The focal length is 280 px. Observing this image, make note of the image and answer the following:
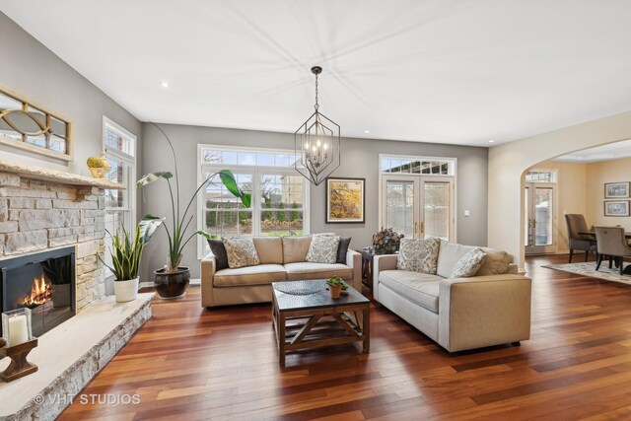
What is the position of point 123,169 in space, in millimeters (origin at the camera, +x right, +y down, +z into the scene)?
(-2773, -599, 3980)

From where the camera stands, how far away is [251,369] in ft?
7.13

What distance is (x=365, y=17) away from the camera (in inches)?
77.5

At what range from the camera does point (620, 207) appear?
7.02 meters

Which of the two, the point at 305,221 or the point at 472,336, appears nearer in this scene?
the point at 472,336

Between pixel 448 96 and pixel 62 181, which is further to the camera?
pixel 448 96

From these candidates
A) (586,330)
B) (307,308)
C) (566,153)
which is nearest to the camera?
(307,308)

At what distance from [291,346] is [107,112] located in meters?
3.49

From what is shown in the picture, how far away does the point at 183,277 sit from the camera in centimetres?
391

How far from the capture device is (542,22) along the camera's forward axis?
79.8 inches

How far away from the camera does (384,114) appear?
4.05 metres

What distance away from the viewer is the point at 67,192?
2549mm

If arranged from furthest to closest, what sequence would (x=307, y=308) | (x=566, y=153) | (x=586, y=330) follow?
(x=566, y=153)
(x=586, y=330)
(x=307, y=308)

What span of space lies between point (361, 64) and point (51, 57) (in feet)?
9.09

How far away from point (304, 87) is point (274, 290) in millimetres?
2256

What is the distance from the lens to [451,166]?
232 inches

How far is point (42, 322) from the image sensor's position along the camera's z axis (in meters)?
2.17

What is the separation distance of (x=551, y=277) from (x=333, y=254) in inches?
165

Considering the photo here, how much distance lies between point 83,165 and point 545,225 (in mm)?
9964

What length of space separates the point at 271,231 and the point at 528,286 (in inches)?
146

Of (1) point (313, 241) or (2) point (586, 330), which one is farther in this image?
(1) point (313, 241)

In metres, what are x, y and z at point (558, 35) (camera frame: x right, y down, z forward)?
(1.93, -1.38, 2.18)

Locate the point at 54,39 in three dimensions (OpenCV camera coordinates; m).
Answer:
(-2.14, -1.40, 2.26)
